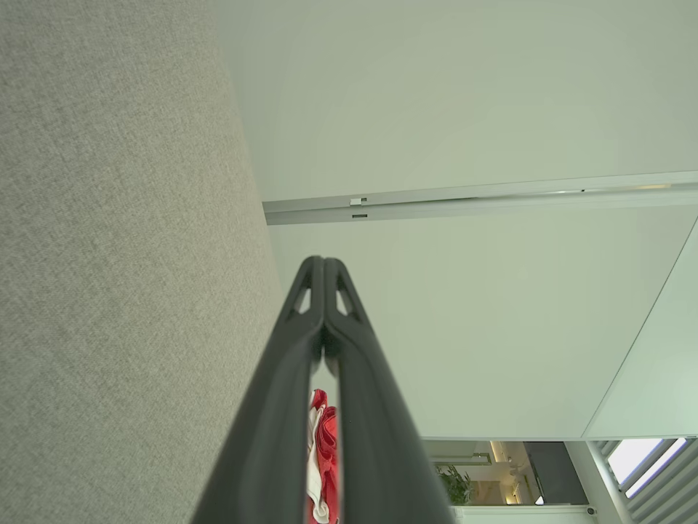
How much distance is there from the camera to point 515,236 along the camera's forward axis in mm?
673

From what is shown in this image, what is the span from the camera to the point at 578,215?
25.35 inches

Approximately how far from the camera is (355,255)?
2.348 feet

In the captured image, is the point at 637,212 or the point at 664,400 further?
the point at 664,400

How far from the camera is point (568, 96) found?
0.529m

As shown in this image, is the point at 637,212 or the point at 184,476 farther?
the point at 637,212

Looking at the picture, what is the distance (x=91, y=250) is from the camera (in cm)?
14.7

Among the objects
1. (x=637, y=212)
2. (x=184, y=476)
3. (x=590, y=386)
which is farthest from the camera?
(x=590, y=386)

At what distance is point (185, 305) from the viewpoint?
224 millimetres

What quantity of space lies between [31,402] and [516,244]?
711mm

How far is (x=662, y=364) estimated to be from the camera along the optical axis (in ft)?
2.863

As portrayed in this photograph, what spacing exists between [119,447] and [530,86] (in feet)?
2.023

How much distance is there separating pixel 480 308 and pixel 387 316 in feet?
0.637

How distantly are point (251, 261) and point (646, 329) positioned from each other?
87.1 centimetres

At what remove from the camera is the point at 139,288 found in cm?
17.8

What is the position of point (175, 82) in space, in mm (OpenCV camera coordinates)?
(-113, -118, 218)

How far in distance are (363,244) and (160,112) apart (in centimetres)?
52.2

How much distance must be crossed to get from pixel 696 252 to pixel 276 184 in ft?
2.551

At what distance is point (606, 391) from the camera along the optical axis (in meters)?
0.943

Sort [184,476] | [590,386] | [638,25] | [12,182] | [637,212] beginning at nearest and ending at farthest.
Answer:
[12,182] < [184,476] < [638,25] < [637,212] < [590,386]

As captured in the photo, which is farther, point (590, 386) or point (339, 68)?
point (590, 386)

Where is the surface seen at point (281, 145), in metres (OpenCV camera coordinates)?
(-0.115, -0.197, 0.587)

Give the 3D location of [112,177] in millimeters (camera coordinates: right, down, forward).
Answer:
(-114, -40, 159)
